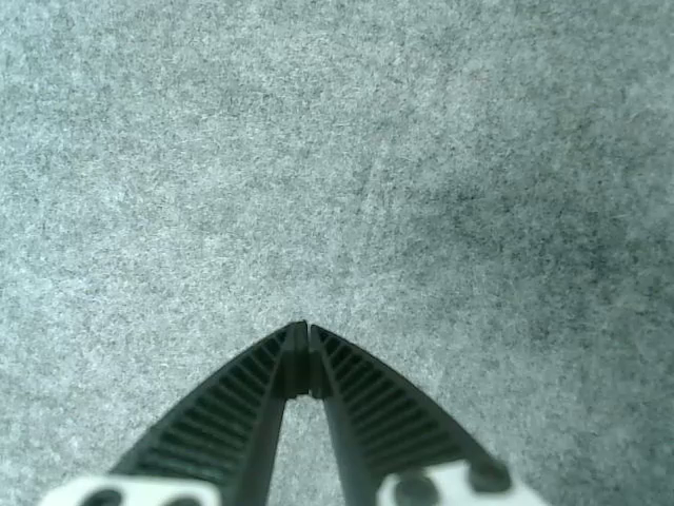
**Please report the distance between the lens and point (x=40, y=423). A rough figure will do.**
approx. 9 inches

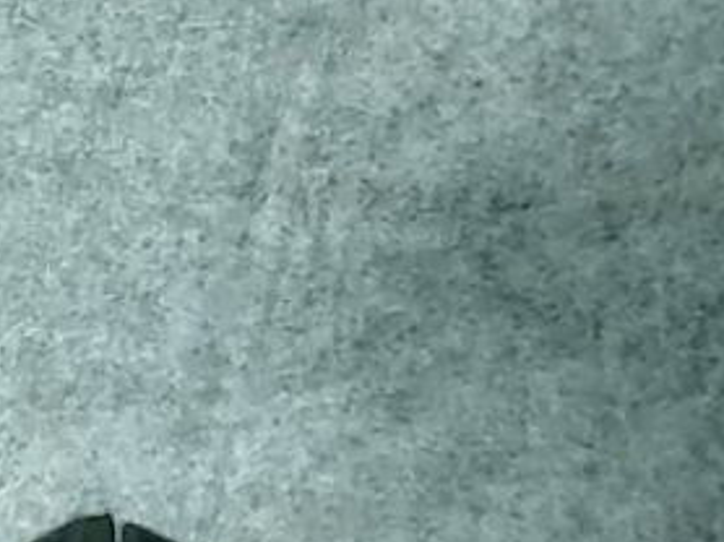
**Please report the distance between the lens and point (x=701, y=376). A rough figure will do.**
approx. 8 inches

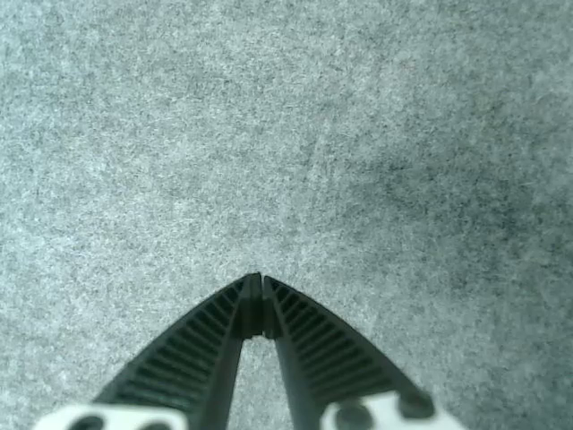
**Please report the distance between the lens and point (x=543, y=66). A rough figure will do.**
approx. 7 inches

